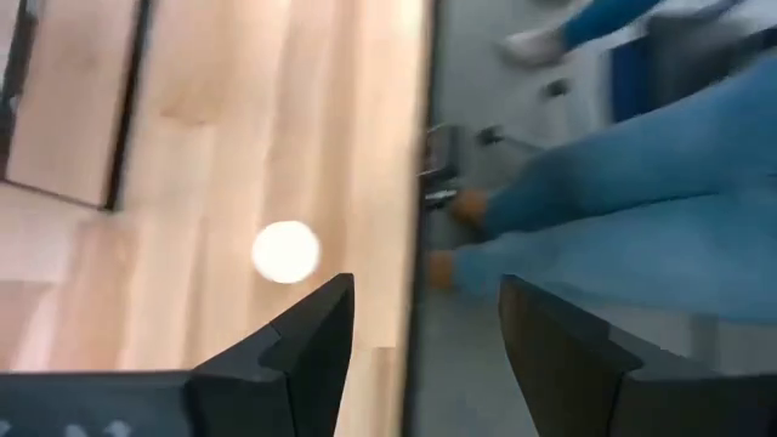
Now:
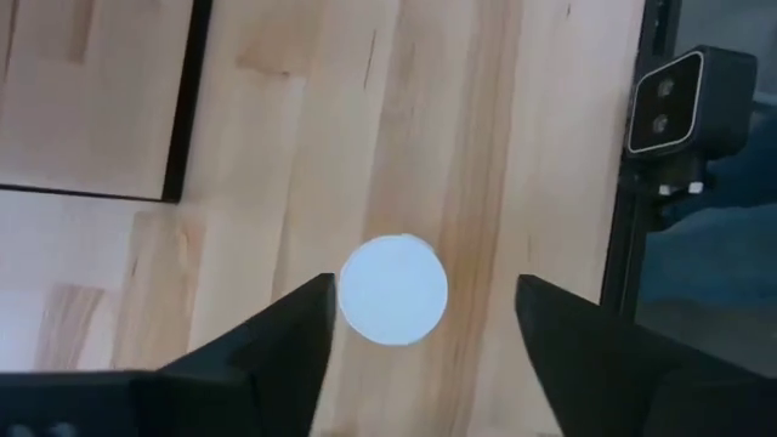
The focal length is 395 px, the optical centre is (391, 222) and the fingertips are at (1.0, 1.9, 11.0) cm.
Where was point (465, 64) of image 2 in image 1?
[322, 125]
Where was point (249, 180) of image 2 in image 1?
[173, 195]
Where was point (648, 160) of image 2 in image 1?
[426, 179]
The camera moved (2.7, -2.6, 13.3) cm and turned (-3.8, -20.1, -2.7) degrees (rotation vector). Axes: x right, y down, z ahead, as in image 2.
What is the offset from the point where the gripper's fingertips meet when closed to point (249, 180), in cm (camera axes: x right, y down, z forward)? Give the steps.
Match in image 1: (173, 195)
Lens distortion: small
Without the rotation = (173, 195) rotated by (3.8, 20.1, 2.7) degrees = (331, 167)
Parallax in x = 331 - 249 = 82 px
Pixels from centre = 331 - 391 = -60 px
Depth = (focal length * move right - pixels from centre * move ahead) / parallax = (395 * 2.7 - (-60) * 13.3) / 82 = (1066.5 - (-798)) / 82 = 1864.5 / 82 = 22.7 cm
Right of the camera = (x - centre x) * depth / focal length = (249 - 391) * 22.7 / 395 = -8.2 cm
Down from the camera = (y - centre y) * depth / focal length = (180 - 222) * 22.7 / 395 = -2.4 cm
From the fingertips = (right, down, depth) - fingertips = (-8.2, -2.4, 22.7) - (1.0, 1.9, 11.0) = (-9.2, -4.3, 11.7) cm
Between the fingers? no
